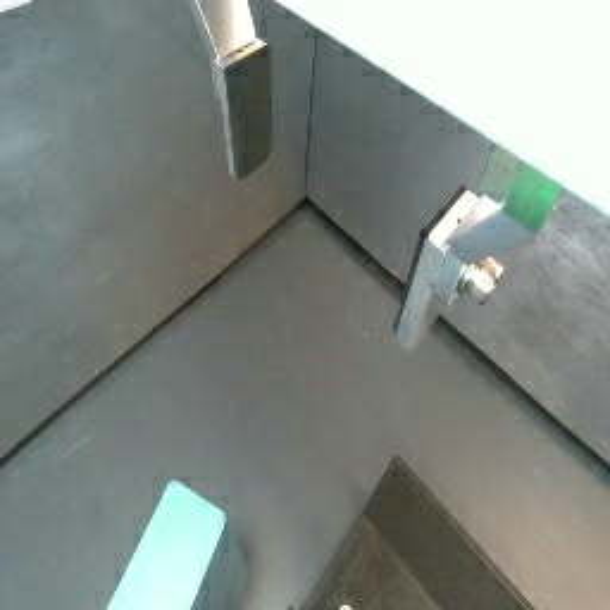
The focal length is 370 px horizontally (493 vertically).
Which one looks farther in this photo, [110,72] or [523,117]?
[110,72]

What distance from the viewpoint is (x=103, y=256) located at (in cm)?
30.7

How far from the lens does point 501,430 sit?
295 millimetres

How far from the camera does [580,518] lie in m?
0.264

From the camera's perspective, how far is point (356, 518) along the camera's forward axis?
0.869 feet

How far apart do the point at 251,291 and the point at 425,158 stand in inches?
7.33

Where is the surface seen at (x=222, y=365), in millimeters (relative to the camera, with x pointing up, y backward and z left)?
(-38, -322, 65)

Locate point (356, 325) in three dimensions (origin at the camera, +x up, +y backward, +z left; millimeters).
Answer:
(-12, -342, -53)

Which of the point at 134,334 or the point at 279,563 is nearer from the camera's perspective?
the point at 279,563

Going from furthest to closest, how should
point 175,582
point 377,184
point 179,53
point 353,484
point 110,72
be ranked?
point 377,184, point 179,53, point 110,72, point 353,484, point 175,582

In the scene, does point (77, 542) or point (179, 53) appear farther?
point (179, 53)

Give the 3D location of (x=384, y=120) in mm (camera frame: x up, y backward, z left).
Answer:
(136, -360, -84)

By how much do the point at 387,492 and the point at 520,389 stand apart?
14.7 centimetres

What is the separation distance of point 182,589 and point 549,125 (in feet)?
0.569

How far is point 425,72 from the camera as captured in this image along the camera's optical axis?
7.2 cm

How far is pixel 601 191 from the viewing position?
6.1 cm

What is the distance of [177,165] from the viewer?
1.097 ft

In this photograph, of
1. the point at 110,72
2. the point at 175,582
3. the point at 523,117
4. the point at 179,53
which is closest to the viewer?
the point at 523,117

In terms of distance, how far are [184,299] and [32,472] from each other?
0.154 meters

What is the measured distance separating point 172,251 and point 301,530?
20.8 centimetres

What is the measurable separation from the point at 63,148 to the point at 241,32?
23.6cm

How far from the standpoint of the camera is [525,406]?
11.97 inches

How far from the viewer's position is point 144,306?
32.7 cm
